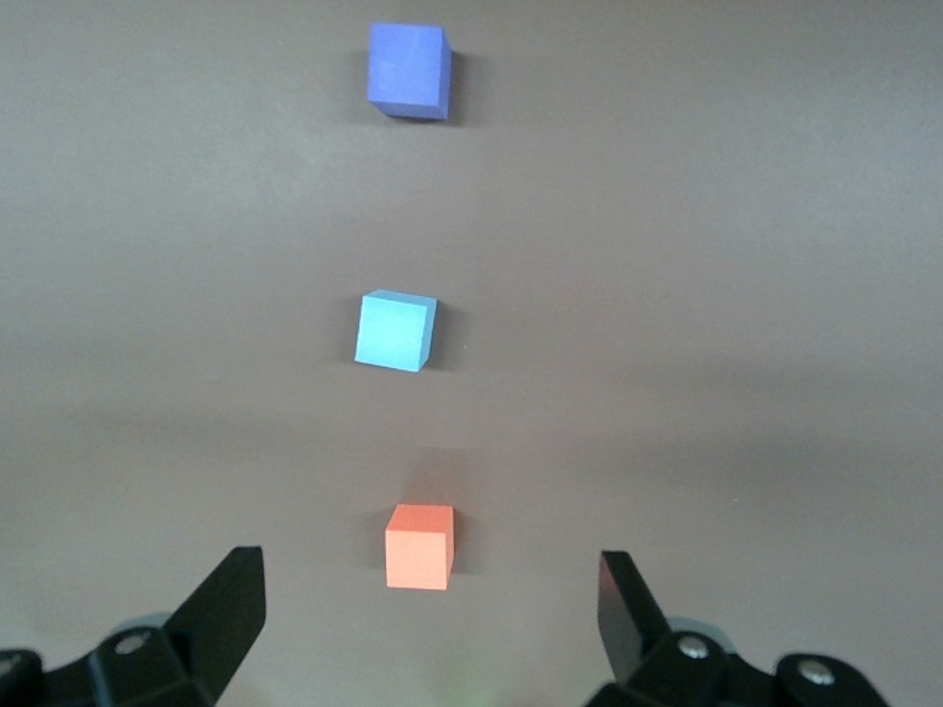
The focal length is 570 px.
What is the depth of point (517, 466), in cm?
59.6
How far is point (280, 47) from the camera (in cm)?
52.4
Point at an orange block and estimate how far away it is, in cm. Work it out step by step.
Position in the image: (422, 548)
Edges: (419, 504), (419, 588)
Size in the image = 588 - 504 = 84 px
Actual size ≈ 8.4 cm
Distance from the camera = focal length · actual size / size in the image = 570 · 8.4 / 84 = 57.0 cm
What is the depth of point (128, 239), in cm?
57.3
